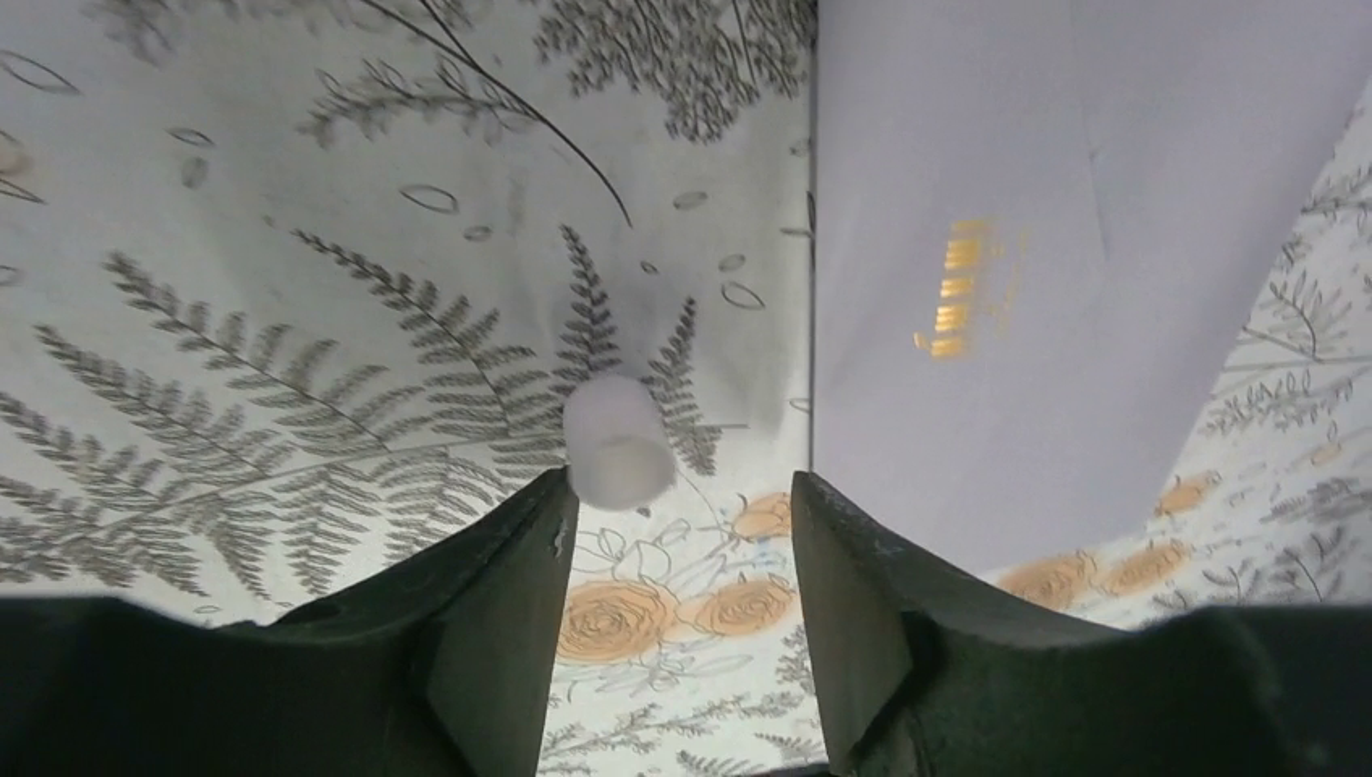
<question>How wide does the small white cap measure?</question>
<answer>1.9cm</answer>
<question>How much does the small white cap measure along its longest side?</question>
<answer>2.7cm</answer>
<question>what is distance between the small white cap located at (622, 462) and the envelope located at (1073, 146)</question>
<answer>10.5cm</answer>
